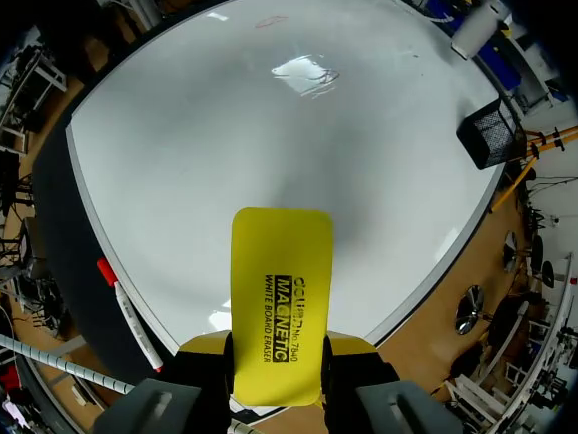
Operator: The eraser is how far from the camera? Tell me briefly.
Robot: The depth is 0.091 metres.
Operator: Ignore everything else; how wide is the eraser? Tell me briefly.
Robot: 0.045 metres
